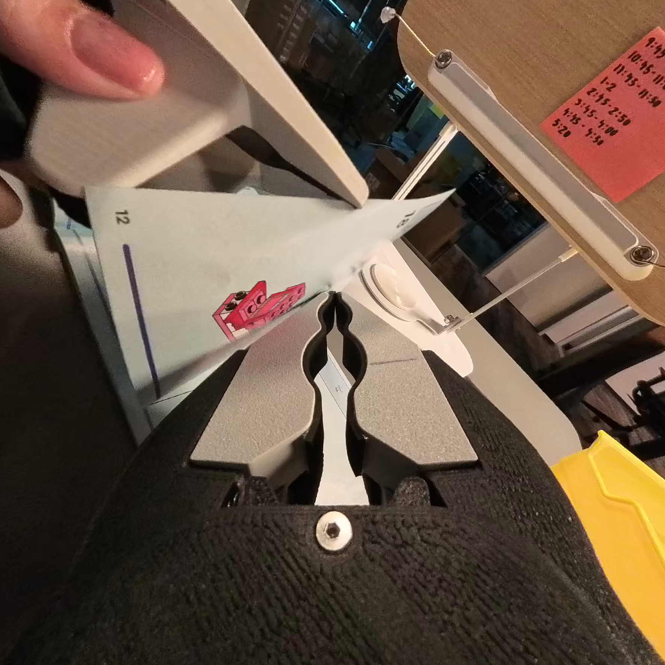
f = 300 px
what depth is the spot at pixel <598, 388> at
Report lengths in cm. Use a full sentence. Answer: As far as I can tell, the spot at pixel <598, 388> is 358 centimeters from the camera.
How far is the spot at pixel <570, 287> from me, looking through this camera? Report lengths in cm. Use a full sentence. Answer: Looking through the camera, the spot at pixel <570, 287> is about 326 centimeters away.
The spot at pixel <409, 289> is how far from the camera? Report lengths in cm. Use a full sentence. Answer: Seen from the camera, the spot at pixel <409, 289> lies at a depth of 33 centimeters.
